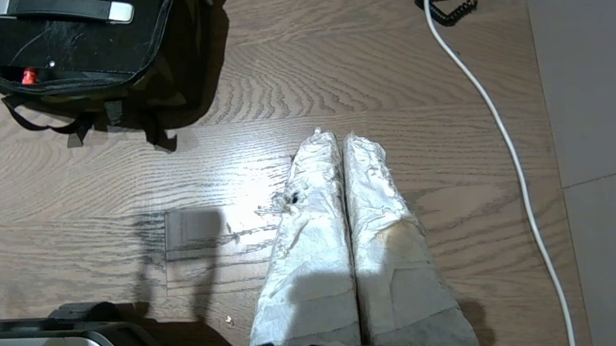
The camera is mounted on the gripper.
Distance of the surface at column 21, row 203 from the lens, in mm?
Looks like 662 millimetres.

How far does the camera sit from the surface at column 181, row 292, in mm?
624 millimetres or so.

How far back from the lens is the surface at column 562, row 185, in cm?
Roughly 61.4 centimetres from the viewpoint.

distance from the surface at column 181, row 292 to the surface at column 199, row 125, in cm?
It's about 25.7 centimetres.

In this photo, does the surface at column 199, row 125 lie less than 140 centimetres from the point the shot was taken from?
Yes

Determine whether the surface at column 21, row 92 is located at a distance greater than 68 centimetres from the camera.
No

